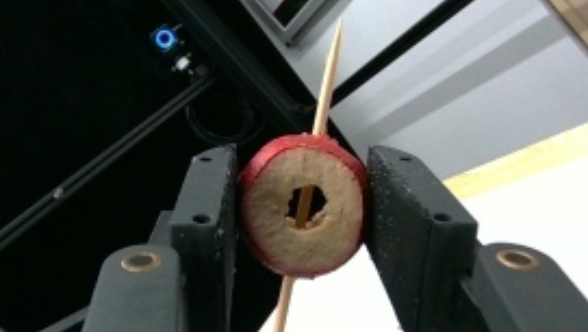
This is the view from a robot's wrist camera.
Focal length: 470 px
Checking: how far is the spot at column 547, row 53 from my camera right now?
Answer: 4.6 ft
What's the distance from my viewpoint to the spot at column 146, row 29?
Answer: 5.3 ft
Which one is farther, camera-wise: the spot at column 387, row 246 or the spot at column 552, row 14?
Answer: The spot at column 552, row 14
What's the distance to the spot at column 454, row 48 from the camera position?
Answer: 5.1 ft
